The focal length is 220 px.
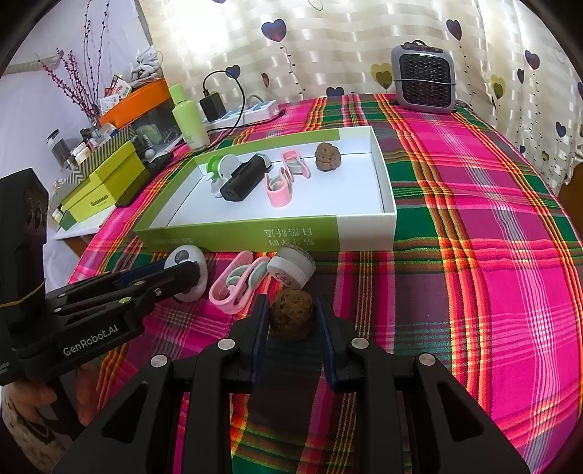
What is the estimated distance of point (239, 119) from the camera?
429 mm

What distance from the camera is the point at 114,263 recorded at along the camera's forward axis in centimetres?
23.4

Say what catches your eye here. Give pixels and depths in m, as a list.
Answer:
- grey mini heater (425, 78): 0.249 m
- green-and-white box (364, 233): 0.137 m
- pink clip (237, 284): 0.141 m
- white jar (292, 270): 0.131 m
- white panda-face dome (199, 260): 0.160 m

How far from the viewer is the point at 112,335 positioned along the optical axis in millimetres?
71

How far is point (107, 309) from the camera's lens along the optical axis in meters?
0.075

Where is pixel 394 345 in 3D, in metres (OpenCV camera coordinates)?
(0.058, 0.056, 0.106)

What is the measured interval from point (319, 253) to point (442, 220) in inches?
4.15

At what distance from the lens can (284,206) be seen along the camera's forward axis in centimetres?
20.6

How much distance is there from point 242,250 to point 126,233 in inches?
9.22

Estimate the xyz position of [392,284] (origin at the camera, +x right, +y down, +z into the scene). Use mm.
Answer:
(65, 25, 130)

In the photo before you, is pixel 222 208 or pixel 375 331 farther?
pixel 222 208

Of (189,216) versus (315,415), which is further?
(189,216)

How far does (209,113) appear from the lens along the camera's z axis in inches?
17.75

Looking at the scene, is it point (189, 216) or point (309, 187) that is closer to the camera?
point (309, 187)

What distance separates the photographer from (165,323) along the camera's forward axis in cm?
15.5

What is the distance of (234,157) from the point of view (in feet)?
0.840

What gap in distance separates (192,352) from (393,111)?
1.474 feet

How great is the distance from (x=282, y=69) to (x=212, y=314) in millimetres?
575
